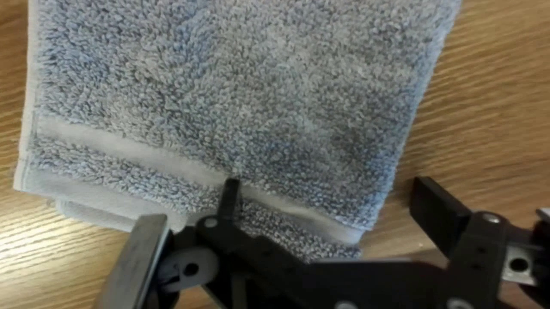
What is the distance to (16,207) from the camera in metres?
0.18

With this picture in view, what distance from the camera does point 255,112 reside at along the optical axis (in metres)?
0.15

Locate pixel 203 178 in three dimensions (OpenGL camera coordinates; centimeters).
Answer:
(-3.8, -1.2, -16.3)

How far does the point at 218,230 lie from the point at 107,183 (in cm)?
8.5

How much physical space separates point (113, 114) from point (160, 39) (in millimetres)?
44

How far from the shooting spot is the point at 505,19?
149mm

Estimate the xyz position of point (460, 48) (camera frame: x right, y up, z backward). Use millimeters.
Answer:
(88, 52, -152)

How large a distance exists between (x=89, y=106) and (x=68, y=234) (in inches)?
3.09

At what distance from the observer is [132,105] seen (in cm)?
15.4

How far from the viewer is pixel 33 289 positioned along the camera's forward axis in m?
0.19

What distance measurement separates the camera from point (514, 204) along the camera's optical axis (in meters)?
0.17

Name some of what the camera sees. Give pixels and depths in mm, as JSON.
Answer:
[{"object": "grey towel", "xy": [258, 86], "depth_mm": 151}]

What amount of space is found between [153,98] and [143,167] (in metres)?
0.04

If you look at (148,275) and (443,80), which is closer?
(148,275)

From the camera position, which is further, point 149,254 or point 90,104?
point 90,104

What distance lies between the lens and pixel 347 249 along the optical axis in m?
0.17

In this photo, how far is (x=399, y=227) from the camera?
0.573ft
